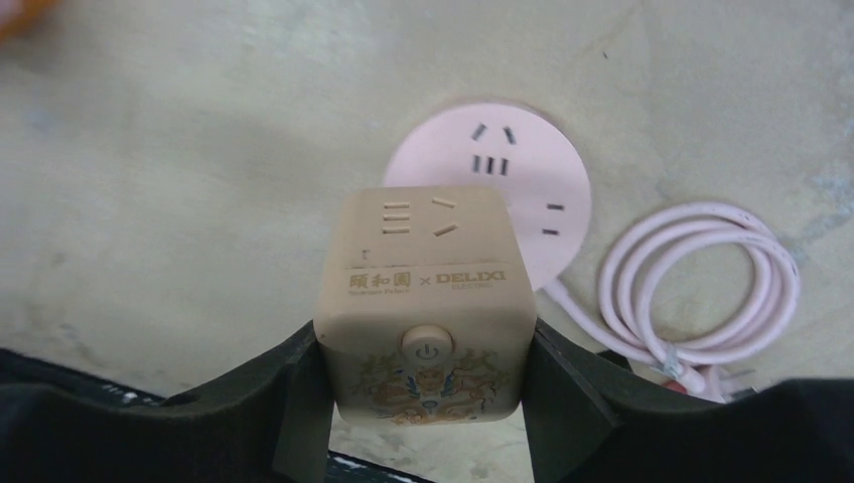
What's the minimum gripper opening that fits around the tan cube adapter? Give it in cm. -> Roughly 5.6cm
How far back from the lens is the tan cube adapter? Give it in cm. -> Roughly 11.0cm
